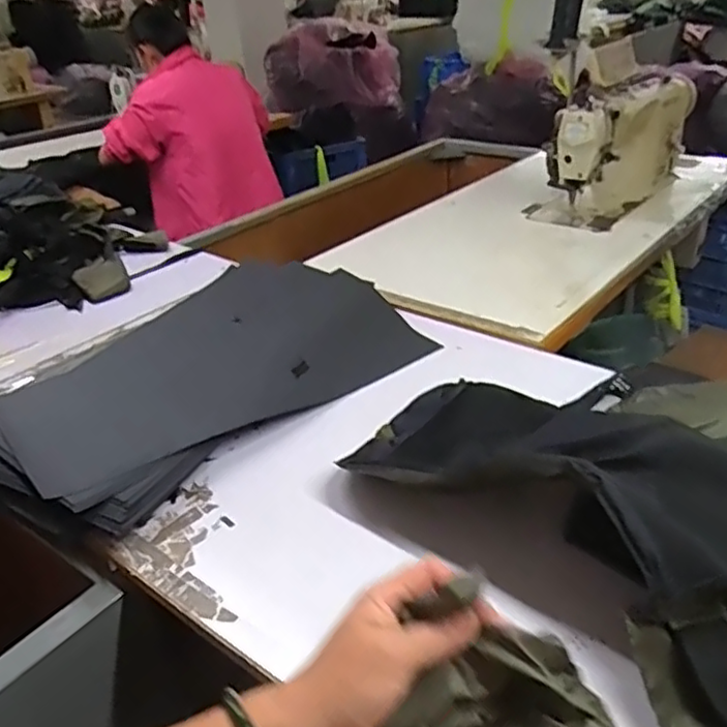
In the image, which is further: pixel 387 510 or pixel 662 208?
pixel 662 208

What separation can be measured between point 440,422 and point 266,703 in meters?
0.49

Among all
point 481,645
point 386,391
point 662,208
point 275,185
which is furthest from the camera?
point 275,185

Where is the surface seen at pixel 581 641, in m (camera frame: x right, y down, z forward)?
(0.184, 0.235, 0.562)

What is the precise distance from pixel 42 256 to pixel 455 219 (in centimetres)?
82.4

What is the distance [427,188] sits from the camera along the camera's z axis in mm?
2037

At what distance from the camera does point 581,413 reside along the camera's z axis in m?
0.80

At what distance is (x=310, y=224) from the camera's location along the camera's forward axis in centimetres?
184.1

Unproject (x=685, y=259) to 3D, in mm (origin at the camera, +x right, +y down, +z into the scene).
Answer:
(823, -267, 1702)

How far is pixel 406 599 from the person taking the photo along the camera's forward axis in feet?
1.28

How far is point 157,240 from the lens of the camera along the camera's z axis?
140.7 centimetres

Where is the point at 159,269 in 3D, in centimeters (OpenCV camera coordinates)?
(-40.2, -18.6, 131.2)

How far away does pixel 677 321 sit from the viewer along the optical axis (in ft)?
5.00

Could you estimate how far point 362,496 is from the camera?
746 millimetres

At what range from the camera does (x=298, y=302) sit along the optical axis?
3.533ft

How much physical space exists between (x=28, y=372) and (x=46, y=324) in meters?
0.16

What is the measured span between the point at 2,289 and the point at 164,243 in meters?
0.34

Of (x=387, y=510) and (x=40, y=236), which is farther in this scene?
(x=40, y=236)

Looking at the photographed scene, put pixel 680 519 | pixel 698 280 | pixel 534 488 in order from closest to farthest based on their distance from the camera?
pixel 680 519 < pixel 534 488 < pixel 698 280

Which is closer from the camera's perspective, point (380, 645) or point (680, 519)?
point (380, 645)

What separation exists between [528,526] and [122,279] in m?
0.87

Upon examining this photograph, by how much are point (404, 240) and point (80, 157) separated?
124.6 centimetres

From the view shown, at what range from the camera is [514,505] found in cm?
72.9
